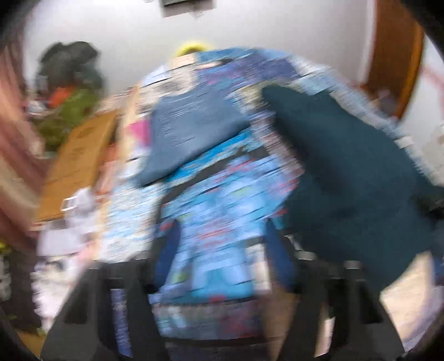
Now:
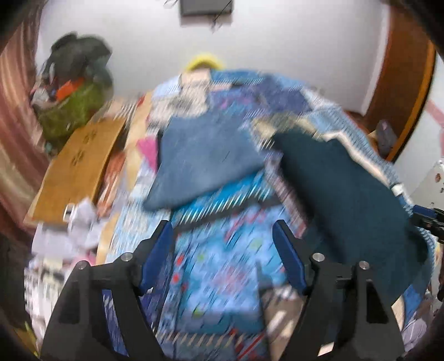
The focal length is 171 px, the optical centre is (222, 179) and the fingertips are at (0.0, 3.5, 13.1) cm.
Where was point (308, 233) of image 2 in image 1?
[301, 176]
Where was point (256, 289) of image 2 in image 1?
[243, 239]
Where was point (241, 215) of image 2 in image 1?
[228, 167]
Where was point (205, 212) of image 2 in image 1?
[193, 172]
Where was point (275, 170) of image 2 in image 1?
[263, 127]
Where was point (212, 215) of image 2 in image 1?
[200, 173]
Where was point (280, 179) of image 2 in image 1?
[269, 134]
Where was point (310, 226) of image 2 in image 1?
[304, 170]
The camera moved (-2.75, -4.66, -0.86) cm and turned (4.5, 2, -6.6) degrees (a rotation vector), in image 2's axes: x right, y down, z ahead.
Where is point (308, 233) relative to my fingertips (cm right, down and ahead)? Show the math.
Match in image 1: (301, 176)
Lens distortion: too large to triangulate
Depth by eye ≈ 18.7 cm
Right of the camera ≈ 10.7 cm
Down from the camera ≈ 6.8 cm
From the fingertips = (right, down, depth) - fingertips = (10.7, 6.8, 18.7) - (0.0, 3.5, 13.1) = (10.7, 3.3, 5.6) cm
Between the fingers? no
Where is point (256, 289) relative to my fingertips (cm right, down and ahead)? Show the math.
Match in image 1: (243, 239)
Lens distortion: too large to triangulate
Depth by eye ≈ 14.5 cm
Right of the camera ≈ 3.4 cm
Down from the camera ≈ 11.3 cm
From the fingertips = (right, down, depth) - fingertips = (3.4, 11.3, 14.5) - (0.0, 3.5, 13.1) = (3.4, 7.8, 1.4) cm
Between the fingers? no
